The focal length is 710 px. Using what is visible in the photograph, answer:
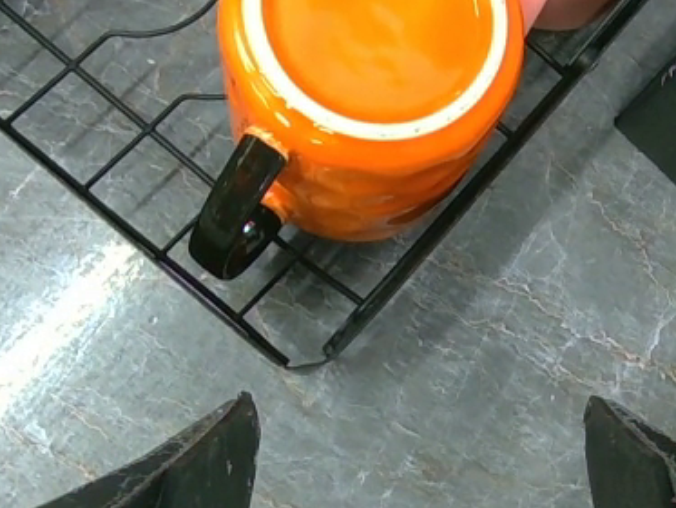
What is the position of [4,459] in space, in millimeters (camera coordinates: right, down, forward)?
(-123, 77, 273)

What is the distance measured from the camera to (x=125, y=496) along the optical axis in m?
0.096

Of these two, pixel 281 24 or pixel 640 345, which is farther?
pixel 640 345

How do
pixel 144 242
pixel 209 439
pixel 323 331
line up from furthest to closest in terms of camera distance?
pixel 323 331 > pixel 144 242 > pixel 209 439

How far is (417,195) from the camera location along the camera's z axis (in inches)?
8.37

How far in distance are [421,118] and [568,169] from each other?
13.9cm

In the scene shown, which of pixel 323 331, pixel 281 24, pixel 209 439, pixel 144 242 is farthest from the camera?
pixel 323 331

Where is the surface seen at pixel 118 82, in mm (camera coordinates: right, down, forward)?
(-86, -68, 303)

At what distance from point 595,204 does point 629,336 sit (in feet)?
0.195

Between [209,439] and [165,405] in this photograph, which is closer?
[209,439]

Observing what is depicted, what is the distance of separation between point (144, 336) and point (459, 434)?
13.0cm

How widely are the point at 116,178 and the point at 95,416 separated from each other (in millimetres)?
93

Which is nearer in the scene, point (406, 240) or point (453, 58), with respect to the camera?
point (453, 58)

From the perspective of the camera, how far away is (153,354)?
282 mm

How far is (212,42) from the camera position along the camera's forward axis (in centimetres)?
30.7

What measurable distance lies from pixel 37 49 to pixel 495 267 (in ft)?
0.666

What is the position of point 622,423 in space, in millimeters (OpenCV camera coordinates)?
(51, 30, 119)

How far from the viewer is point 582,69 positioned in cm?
24.8

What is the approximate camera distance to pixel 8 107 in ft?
0.982

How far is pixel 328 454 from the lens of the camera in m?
0.277

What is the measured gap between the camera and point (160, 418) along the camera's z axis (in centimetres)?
27.7

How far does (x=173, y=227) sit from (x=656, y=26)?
0.231 m

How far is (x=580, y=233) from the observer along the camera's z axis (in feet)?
0.975
